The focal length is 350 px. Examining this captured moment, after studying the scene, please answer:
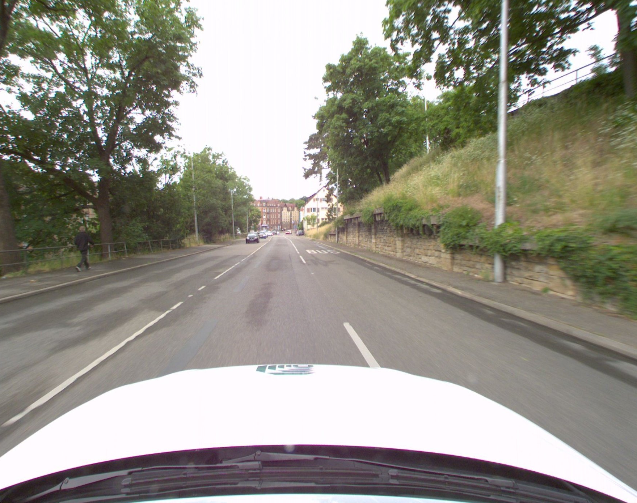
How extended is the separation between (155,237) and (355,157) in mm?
18797

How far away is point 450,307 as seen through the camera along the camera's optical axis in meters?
7.42

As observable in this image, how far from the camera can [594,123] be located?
42.9 ft

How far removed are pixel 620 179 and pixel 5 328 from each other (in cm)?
1200

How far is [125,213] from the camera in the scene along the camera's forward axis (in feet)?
67.7

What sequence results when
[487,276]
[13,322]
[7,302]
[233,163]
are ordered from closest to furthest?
[13,322], [7,302], [487,276], [233,163]

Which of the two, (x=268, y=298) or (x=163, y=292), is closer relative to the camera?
(x=268, y=298)

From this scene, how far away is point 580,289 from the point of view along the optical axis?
721cm

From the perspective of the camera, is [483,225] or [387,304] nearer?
[387,304]

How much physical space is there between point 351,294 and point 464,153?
46.3 feet

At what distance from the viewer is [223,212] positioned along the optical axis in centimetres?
5055

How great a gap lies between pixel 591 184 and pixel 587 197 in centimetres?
27

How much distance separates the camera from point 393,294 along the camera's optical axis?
8560mm

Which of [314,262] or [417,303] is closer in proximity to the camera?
[417,303]

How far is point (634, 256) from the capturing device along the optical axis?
6.29m

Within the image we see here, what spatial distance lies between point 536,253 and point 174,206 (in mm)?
28940

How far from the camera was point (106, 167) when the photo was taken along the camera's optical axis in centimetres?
1602

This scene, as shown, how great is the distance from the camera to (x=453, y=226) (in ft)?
38.5

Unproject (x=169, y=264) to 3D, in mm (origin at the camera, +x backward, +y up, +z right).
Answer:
(-16539, -617, -7345)

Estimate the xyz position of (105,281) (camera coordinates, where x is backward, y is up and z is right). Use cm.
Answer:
(-1080, -98, -698)

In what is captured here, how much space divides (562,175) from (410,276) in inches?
192

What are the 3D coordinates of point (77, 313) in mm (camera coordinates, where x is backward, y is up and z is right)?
(-6447, -1197, -4724)

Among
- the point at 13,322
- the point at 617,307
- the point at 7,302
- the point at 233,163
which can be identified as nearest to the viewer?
the point at 13,322
